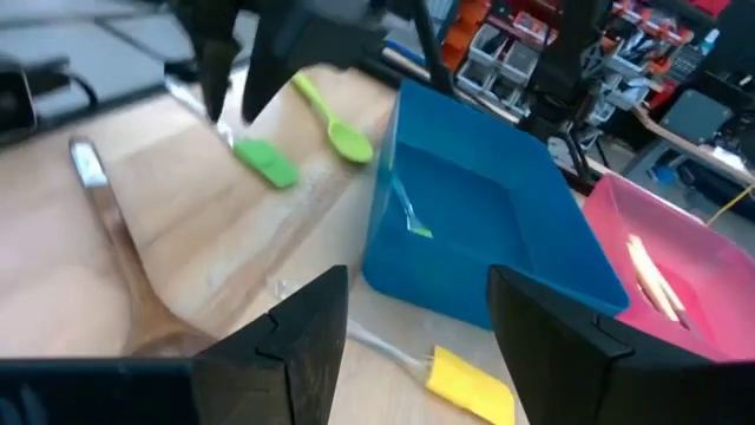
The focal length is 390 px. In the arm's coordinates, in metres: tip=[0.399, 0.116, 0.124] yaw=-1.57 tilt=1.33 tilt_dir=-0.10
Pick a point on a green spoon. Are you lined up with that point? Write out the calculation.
Green spoon: pixel (333, 121)
Spot straight below the gripper: below the image
Offset right in the image: about -0.031 m
Offset up in the image: about 0.304 m
Image right, in the arm's axes = (cos(yaw), sin(yaw)) = (cos(-1.57), sin(-1.57)) = (0.001, -1.000)
Image up, in the arm's axes = (-sin(yaw), cos(yaw)) = (1.000, 0.001)
Move = offset right * image right + offset up * image up = -0.031 * (0.001, -1.000) + 0.304 * (1.000, 0.001) = (0.304, 0.031) m
Goal = tip + move = (0.399, 0.116) + (0.304, 0.031) = (0.703, 0.147) m
Distance to move = sqrt(0.304^2 + 0.031^2) = 0.306 m
Lined up (within 0.02 m)? 0.306 >= 0.02, so no
